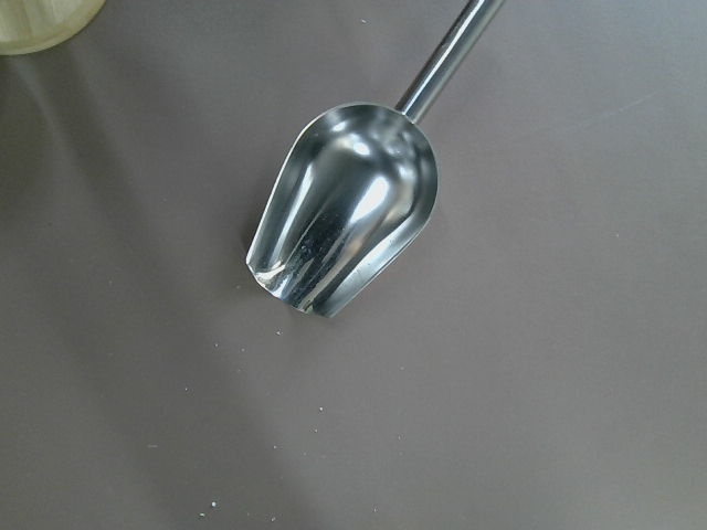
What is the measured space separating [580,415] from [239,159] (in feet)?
1.022

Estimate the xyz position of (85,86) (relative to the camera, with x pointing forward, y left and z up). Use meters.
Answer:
(0.339, 0.179, 0.117)

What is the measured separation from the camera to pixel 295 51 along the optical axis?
0.348m

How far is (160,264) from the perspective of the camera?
350mm

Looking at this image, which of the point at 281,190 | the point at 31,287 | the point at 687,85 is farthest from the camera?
the point at 687,85

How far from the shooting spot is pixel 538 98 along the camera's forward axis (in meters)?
0.364

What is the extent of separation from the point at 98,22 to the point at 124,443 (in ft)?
0.938

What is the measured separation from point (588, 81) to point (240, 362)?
1.047ft

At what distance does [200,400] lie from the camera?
359mm

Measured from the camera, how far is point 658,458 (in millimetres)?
390

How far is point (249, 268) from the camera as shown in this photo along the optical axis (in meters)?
0.356

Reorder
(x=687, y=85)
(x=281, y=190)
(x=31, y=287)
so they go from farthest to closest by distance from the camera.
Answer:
(x=687, y=85) → (x=31, y=287) → (x=281, y=190)

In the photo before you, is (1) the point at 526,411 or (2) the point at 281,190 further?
(1) the point at 526,411

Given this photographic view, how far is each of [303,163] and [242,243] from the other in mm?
75

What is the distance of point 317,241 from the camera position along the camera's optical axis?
335 mm

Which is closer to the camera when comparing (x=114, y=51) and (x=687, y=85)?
(x=114, y=51)

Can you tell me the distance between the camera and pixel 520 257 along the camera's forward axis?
14.59 inches

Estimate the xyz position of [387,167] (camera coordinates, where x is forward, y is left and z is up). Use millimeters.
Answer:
(331, -21, 62)

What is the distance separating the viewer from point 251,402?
1.187 feet

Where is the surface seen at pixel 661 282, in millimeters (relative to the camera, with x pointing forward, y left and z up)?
(381, -228, -14)

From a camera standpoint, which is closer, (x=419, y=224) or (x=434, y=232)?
(x=419, y=224)

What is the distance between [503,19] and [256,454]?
35.3 cm

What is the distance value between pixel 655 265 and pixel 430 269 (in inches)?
6.70
